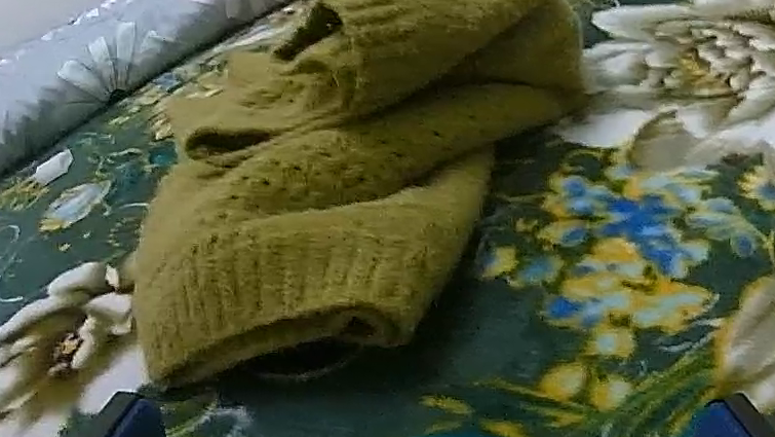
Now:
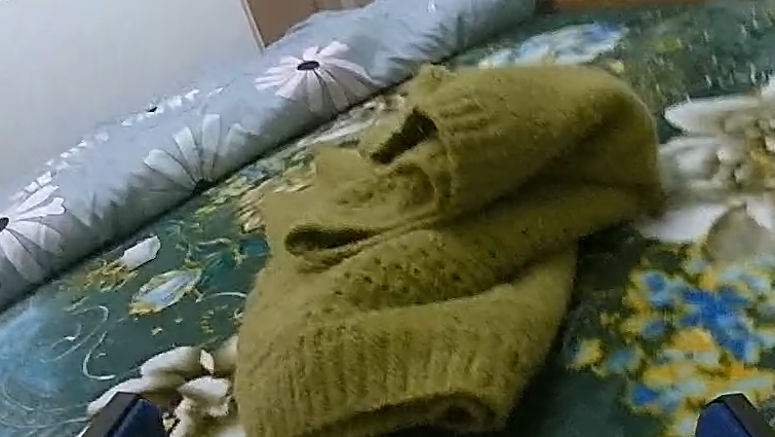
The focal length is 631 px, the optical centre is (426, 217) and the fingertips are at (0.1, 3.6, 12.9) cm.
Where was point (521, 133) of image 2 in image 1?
[433, 27]
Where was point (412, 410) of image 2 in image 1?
[311, 323]
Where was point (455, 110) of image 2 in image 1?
[361, 2]
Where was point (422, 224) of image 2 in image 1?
[325, 123]
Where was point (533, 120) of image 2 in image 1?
[446, 14]
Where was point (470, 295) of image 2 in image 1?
[375, 199]
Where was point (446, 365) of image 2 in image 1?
[346, 274]
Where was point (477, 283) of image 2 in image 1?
[384, 186]
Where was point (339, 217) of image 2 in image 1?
[241, 118]
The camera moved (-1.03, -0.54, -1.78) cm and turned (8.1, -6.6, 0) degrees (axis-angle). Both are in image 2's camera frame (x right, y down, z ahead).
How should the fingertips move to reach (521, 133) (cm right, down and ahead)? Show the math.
Same point in image 1: (433, 27)
Lens distortion: too large to triangulate
Depth by eye ~ 29.3 cm
Right of the camera = (x - centre x) * depth / focal length = (521 - 426) * 29.3 / 631 = 4.4 cm
Down from the camera = (y - centre y) * depth / focal length = (133 - 217) * 29.3 / 631 = -3.9 cm
From the fingertips = (right, down, depth) - fingertips = (4.4, -3.9, 29.3) - (0.1, 3.6, 12.9) = (4.3, -7.5, 16.4) cm
Between the fingers? no
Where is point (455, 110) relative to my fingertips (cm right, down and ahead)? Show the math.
Same point in image 1: (361, 2)
Lens distortion: too large to triangulate
Depth by eye ~ 28.5 cm
Right of the camera = (x - centre x) * depth / focal length = (455 - 426) * 28.5 / 631 = 1.3 cm
Down from the camera = (y - centre y) * depth / focal length = (110 - 217) * 28.5 / 631 = -4.8 cm
From the fingertips = (right, down, depth) - fingertips = (1.3, -4.8, 28.5) - (0.1, 3.6, 12.9) = (1.2, -8.4, 15.6) cm
Between the fingers? no
